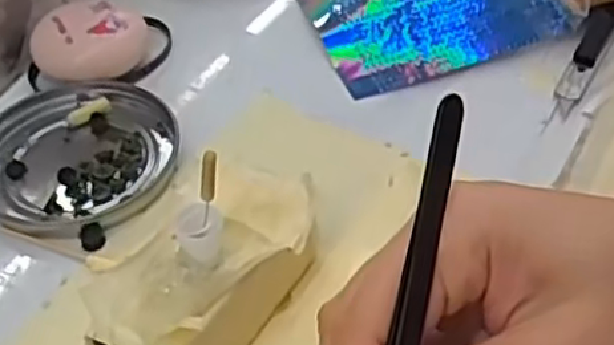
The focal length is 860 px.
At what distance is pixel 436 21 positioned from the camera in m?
0.386

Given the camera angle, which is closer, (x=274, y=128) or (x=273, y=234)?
(x=273, y=234)

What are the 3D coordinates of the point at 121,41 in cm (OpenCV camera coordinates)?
(-7.9, -5.6, 37.1)

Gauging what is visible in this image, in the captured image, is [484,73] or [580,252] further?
[484,73]

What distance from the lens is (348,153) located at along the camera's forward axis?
0.339 metres

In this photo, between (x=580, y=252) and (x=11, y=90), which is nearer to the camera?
(x=580, y=252)

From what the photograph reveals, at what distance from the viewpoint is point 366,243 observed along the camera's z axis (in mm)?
305

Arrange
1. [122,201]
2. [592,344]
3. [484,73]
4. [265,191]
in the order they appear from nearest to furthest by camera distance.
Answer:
[592,344] < [265,191] < [122,201] < [484,73]

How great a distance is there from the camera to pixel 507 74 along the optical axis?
36.5 centimetres

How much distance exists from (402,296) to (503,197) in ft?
0.131

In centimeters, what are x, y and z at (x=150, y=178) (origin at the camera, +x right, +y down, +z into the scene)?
(-6.0, 0.2, 33.5)

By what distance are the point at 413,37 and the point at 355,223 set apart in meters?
0.110

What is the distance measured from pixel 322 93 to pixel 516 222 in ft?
0.536

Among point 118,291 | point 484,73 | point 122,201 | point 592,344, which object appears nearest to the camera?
point 592,344

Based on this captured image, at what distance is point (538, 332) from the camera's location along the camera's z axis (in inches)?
8.20

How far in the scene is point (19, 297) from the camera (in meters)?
0.299

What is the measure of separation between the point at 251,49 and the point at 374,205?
11.0 centimetres

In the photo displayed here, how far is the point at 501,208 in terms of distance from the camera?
21.9 cm

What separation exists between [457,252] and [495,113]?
14.9 centimetres

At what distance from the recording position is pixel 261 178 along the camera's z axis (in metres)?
0.289

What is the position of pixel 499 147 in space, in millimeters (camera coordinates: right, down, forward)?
(76, -10, 340)

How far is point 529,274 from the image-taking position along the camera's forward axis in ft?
0.699

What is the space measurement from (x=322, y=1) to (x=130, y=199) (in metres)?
0.141
